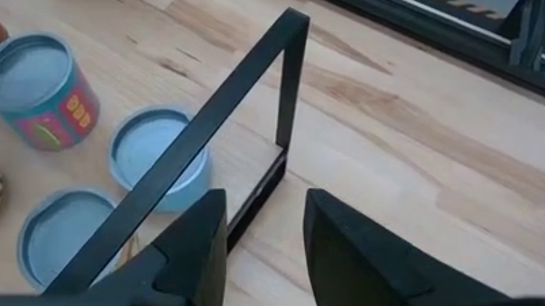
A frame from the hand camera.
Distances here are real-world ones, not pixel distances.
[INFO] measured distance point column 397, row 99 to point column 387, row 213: 0.104 m
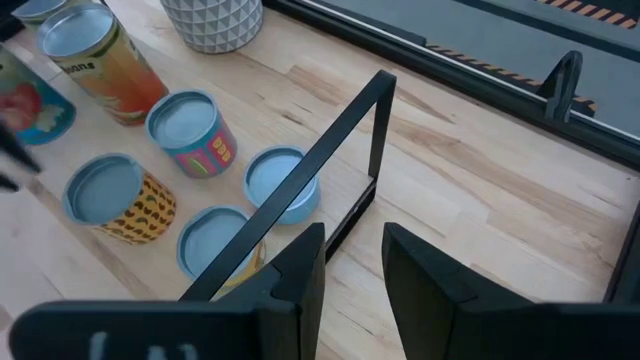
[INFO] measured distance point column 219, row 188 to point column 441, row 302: 0.289 m
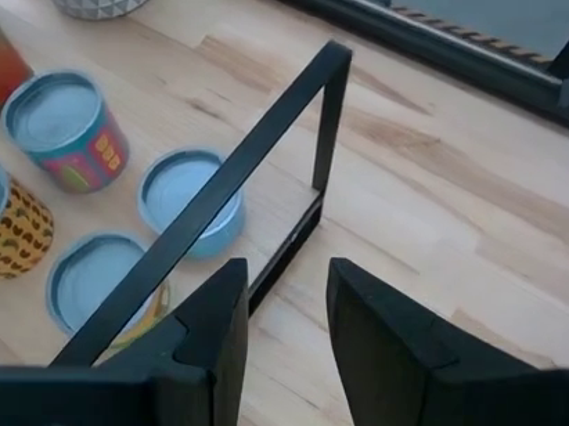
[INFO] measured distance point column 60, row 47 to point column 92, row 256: 0.275 m
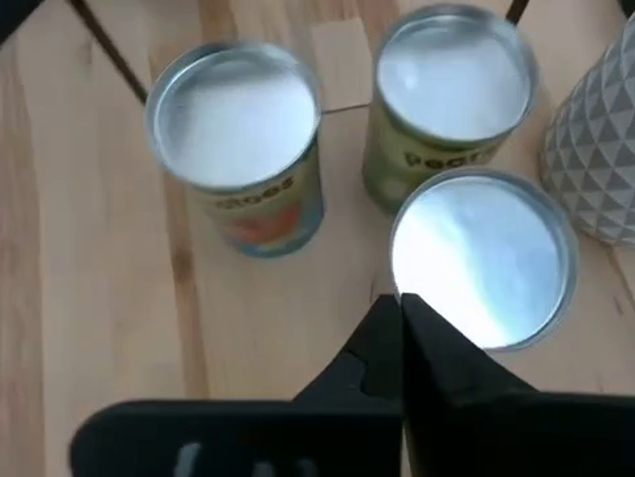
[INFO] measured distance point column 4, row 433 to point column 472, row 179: 0.313 m
